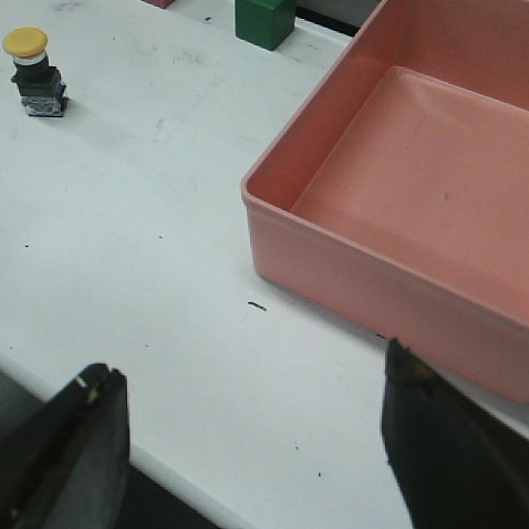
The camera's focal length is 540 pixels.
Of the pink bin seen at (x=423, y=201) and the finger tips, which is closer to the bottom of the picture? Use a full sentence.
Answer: The finger tips are nearer the bottom of the picture than the pink bin seen at (x=423, y=201).
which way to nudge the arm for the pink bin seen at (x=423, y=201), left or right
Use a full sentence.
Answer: For alignment with the pink bin seen at (x=423, y=201), the direction of travel is right.
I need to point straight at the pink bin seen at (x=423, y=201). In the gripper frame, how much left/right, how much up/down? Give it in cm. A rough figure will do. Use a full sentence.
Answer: Aligning the claw with the pink bin seen at (x=423, y=201) in the gripper's own frame takes 15 centimeters to the right and 5 centimeters down.
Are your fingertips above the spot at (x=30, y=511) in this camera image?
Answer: Yes.
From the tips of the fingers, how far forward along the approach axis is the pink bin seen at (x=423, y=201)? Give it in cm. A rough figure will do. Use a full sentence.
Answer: Ignoring sideways offset, the pink bin seen at (x=423, y=201) is ahead of the fingertips along the gripper's axis by 36 centimeters.
